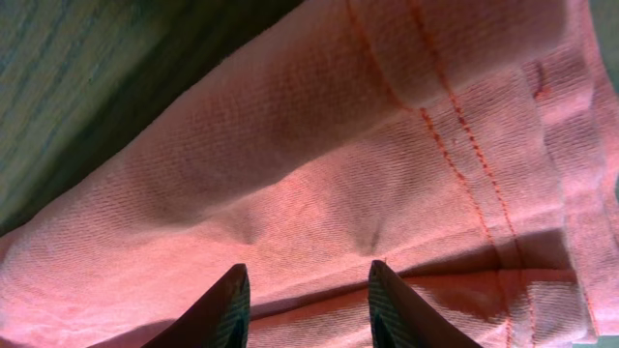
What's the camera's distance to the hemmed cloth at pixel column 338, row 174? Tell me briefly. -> About 85 mm.
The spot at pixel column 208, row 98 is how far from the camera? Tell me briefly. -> It's roughly 65 mm from the lens.
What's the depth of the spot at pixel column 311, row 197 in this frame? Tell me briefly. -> That's 90 mm.
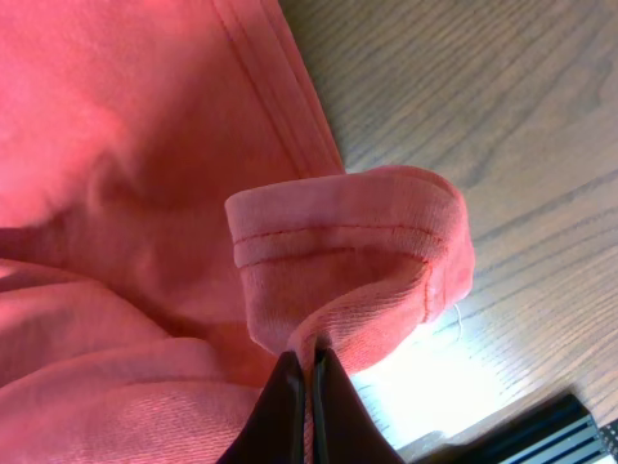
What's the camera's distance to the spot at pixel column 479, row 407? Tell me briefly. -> About 314 mm.
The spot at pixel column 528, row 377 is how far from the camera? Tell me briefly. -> It's roughly 309 mm from the lens.
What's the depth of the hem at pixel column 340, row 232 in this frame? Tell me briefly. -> That's 125 mm.
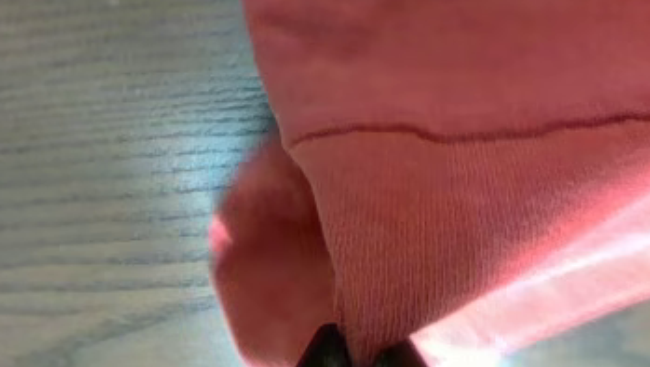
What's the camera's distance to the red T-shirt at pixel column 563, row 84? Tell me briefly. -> About 160 mm.
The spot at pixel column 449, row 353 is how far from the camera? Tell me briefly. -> It's roughly 216 mm from the lens.
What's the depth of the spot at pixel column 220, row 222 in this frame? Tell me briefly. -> That's 190 mm.
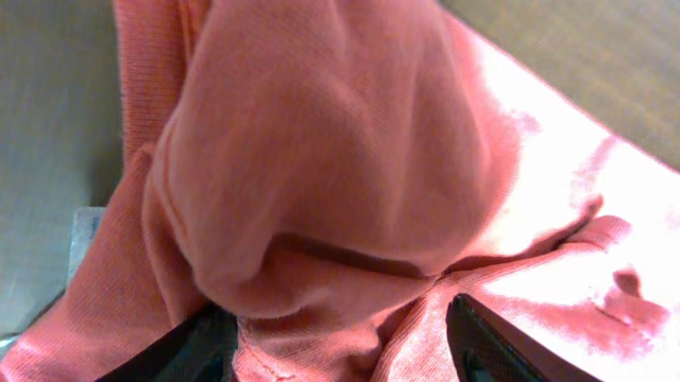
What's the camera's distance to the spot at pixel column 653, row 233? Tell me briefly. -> About 153 mm.
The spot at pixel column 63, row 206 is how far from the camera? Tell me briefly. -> It's roughly 82 mm from the lens.
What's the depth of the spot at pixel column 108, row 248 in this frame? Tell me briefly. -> That's 80 mm.
